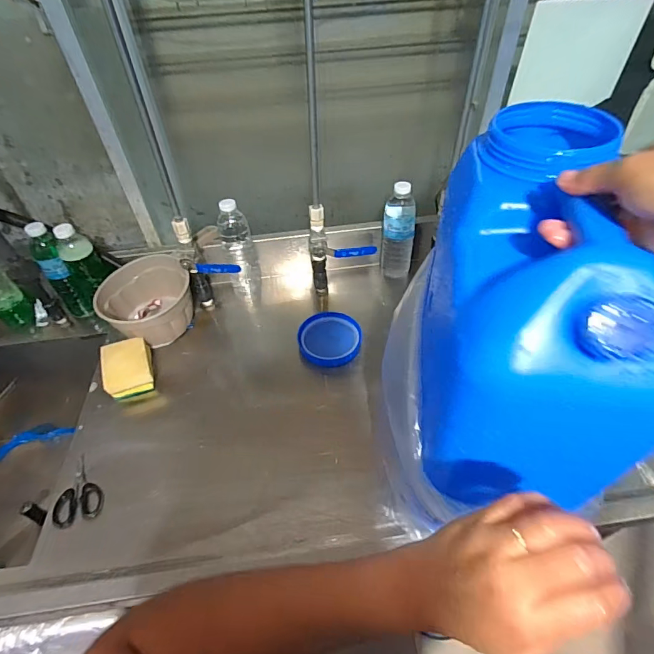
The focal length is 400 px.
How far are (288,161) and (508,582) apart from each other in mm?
885

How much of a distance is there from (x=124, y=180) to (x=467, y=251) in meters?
0.741

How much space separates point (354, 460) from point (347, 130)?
67.6cm

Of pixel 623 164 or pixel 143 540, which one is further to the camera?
pixel 143 540

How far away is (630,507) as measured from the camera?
1.808 feet

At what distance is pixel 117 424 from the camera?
2.206 feet

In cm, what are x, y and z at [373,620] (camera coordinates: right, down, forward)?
(3.2, 20.4, 27.5)

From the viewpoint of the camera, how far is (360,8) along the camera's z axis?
2.694 ft

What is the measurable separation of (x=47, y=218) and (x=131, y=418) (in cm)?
54.7

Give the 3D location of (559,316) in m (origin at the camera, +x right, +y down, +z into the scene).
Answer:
(0.149, -0.006, 0.255)

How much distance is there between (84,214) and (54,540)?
69.3 cm

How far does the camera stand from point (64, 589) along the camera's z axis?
51.4cm

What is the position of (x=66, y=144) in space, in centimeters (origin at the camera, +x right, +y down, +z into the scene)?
(-54.5, -38.1, 81.8)

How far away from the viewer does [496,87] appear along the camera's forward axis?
732 mm

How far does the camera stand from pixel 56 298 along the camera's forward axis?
0.831 meters

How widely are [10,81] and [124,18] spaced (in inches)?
10.83

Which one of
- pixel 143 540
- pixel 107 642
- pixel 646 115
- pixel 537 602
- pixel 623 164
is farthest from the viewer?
pixel 646 115

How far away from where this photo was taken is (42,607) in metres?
0.506

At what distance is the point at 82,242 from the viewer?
29.63 inches

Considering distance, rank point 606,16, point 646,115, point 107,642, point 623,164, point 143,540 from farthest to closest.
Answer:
1. point 646,115
2. point 606,16
3. point 143,540
4. point 107,642
5. point 623,164

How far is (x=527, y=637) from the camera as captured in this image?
222mm

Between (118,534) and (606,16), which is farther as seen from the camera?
(606,16)

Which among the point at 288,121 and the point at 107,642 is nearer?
the point at 107,642
